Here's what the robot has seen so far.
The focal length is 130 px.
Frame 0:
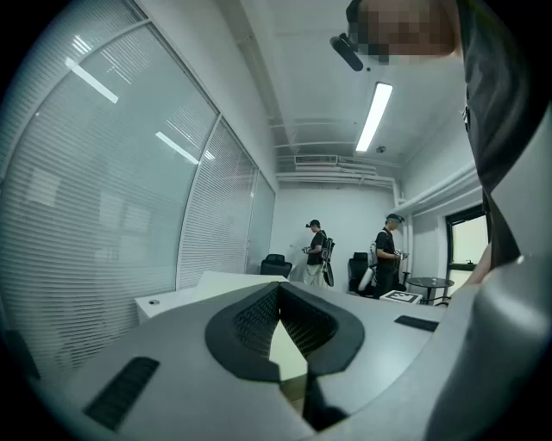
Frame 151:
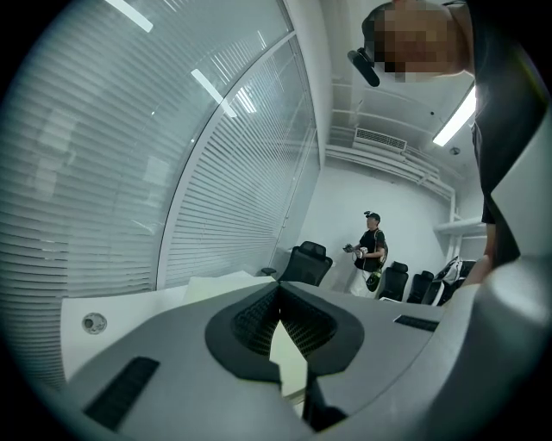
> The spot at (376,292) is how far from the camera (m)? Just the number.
1.8
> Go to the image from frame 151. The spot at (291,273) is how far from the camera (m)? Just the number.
1.4
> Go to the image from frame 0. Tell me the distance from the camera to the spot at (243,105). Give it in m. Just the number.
1.3
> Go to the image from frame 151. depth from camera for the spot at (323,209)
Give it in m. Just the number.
2.2
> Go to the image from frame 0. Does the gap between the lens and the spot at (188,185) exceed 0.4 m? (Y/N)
Y.
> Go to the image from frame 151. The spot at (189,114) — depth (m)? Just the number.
0.3
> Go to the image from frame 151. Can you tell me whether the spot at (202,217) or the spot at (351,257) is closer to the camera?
spot at (202,217)
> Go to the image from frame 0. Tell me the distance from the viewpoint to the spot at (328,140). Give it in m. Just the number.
2.3
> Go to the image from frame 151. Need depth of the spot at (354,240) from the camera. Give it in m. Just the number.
2.0
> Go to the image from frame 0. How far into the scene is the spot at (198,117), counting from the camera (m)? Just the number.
0.8
